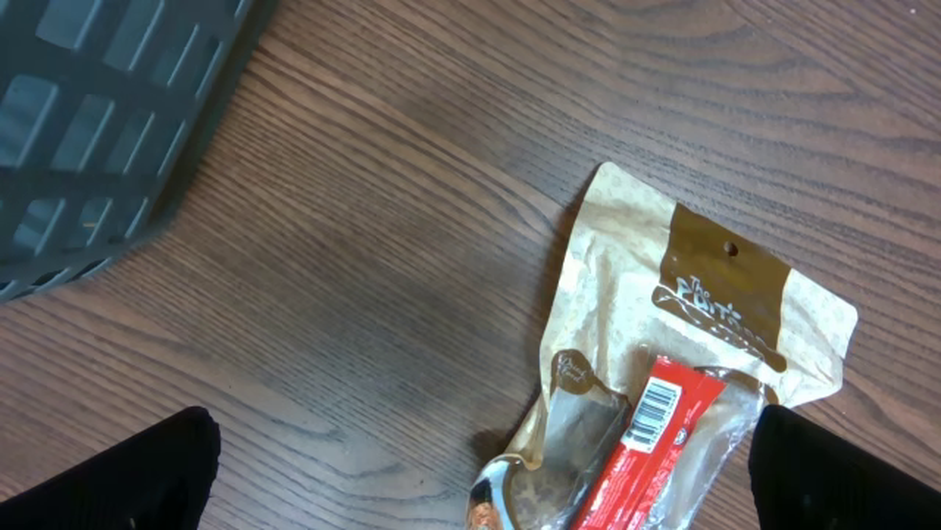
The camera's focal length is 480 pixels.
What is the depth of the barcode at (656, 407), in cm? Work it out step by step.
Actual size ≈ 3.2 cm
Endpoints: (637, 449), (668, 382)
Size in the image = sqrt((668 - 637)^2 + (449 - 382)^2) = 74 px
Distance = focal length * actual size / size in the image = 480 * 3.2 / 74 = 20.8 cm
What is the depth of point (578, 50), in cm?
23.7
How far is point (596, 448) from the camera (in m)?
0.233
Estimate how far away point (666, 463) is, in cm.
21.0
